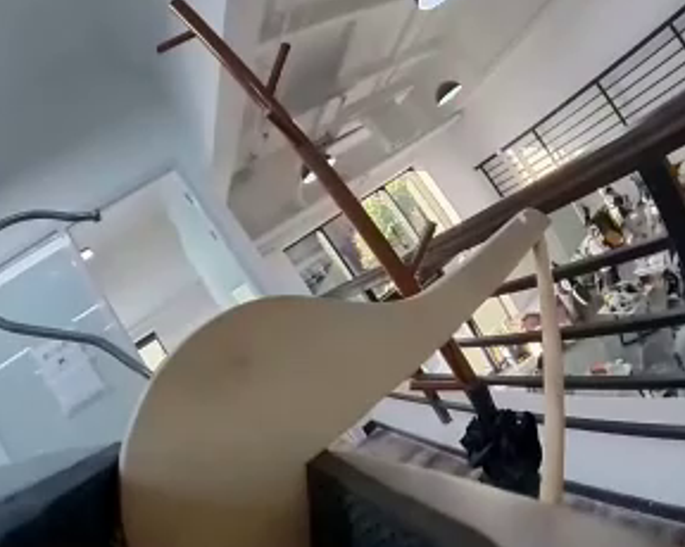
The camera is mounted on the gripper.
the spot at [343, 32]/the spot at [260, 443] farther from lens	spot at [343, 32]
distance camera to the spot at [422, 174] (feet)	22.2
est. distance the spot at [422, 174] to the spot at [200, 217] (feet)	17.1
closer to viewer the spot at [86, 15] vs the spot at [355, 357]	spot at [355, 357]
distance from camera to the spot at [200, 217] (feet)	7.9
distance camera to the spot at [17, 431] (feet)	5.1
